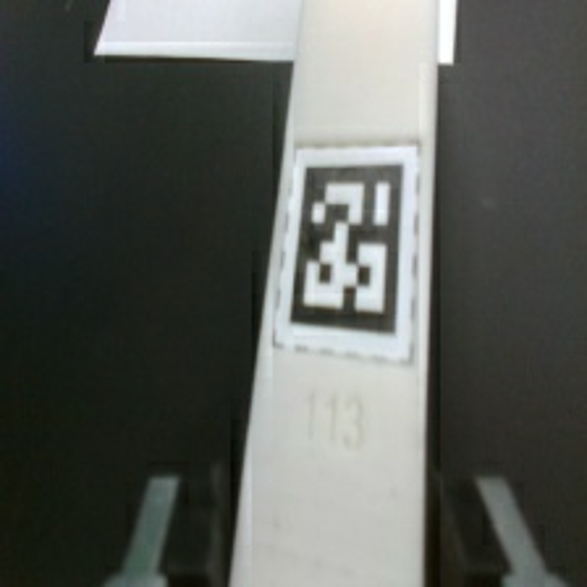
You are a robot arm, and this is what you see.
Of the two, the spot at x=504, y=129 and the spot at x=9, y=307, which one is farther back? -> The spot at x=9, y=307.
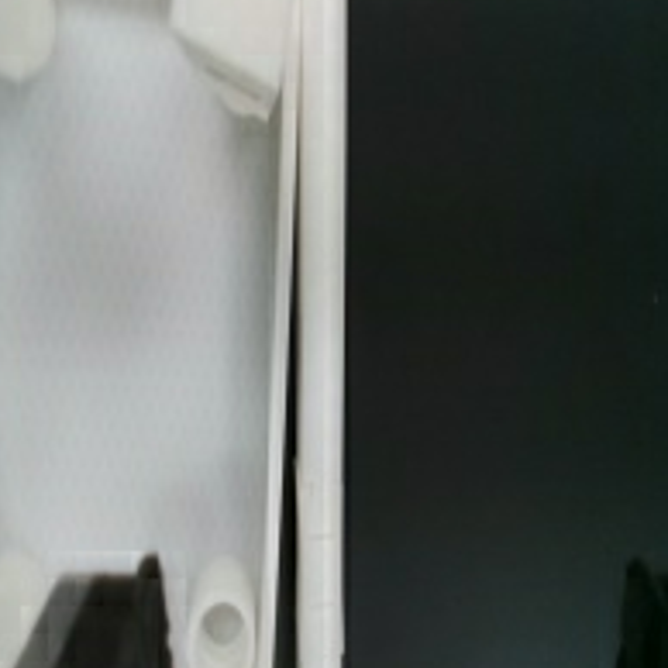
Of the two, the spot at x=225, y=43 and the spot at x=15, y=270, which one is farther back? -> The spot at x=15, y=270.
